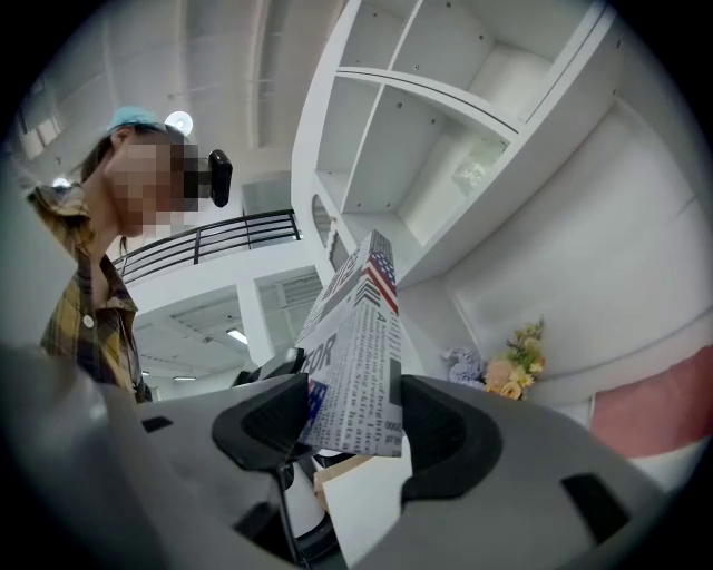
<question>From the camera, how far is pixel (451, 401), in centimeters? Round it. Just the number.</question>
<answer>5</answer>
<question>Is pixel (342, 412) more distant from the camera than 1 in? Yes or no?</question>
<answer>yes</answer>
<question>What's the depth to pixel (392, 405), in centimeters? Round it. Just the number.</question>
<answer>8</answer>
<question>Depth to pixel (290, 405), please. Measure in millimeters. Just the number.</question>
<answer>70</answer>
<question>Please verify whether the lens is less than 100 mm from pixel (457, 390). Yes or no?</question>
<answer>yes</answer>
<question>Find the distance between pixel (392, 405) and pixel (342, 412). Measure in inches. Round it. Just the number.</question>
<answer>1</answer>
